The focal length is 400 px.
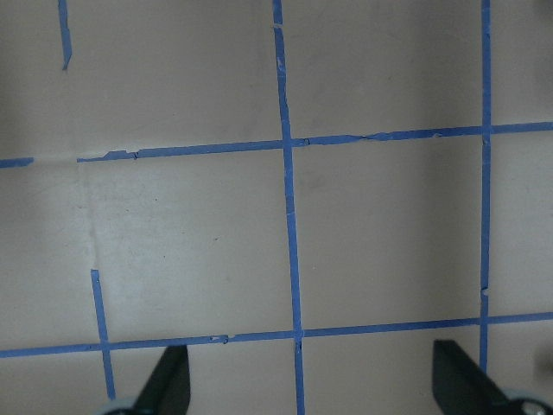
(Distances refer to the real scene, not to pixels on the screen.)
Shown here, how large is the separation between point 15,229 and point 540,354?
0.682 metres

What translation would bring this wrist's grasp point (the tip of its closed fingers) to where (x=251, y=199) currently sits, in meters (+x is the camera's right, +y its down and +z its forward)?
(-0.045, -0.068, 0.325)

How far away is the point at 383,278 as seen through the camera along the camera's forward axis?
502 mm

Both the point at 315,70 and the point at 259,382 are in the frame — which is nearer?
the point at 315,70

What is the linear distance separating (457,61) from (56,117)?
1.543 feet

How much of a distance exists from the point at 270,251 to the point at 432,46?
30.5 cm

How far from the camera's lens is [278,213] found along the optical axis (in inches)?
19.23

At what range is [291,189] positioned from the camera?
484 millimetres

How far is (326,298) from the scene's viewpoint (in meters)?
0.505

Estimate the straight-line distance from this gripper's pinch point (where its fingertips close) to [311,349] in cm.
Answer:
37.7

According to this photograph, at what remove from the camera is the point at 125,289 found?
501mm

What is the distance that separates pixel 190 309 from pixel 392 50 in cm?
39.4

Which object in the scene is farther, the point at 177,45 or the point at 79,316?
the point at 79,316

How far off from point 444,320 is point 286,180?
0.884 feet

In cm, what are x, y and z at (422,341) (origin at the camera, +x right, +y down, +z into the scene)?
(18.4, 17.1, 51.5)

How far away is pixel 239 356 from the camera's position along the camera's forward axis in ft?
1.691

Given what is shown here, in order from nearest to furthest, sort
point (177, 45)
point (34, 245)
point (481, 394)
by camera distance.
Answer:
point (481, 394), point (177, 45), point (34, 245)

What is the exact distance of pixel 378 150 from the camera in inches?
18.83

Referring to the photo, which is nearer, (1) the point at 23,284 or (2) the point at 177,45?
(2) the point at 177,45

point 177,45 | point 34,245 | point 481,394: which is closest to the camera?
point 481,394

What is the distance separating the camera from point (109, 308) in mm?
504

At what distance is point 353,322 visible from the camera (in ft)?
1.674

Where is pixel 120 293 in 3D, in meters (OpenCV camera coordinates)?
(-0.197, 0.107, 0.501)

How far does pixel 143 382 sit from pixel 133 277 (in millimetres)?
141

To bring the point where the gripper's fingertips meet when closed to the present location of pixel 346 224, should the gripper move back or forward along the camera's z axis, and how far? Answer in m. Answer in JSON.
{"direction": "forward", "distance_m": 0.331}

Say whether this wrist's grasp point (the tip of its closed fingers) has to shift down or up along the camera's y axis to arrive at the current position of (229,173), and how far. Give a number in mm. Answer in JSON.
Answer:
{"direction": "up", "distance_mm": 99}

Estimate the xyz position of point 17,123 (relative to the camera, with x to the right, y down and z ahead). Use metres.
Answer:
(-0.306, -0.099, 0.469)
